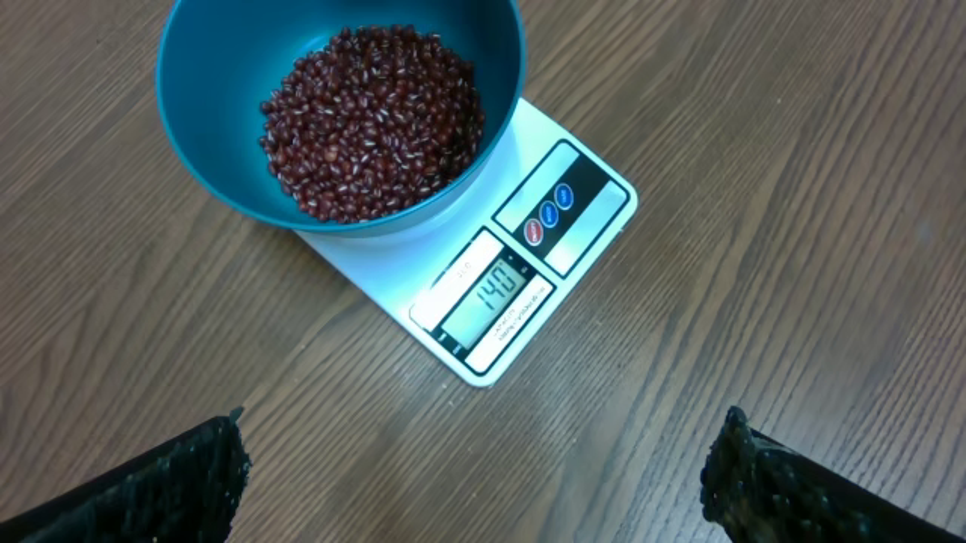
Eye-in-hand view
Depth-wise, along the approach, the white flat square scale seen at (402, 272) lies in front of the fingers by 180 millimetres.
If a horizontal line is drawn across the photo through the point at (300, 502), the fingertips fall above it.
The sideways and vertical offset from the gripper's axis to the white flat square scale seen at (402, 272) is 47 millimetres left and 51 millimetres down.
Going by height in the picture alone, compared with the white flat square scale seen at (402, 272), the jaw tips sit lower.
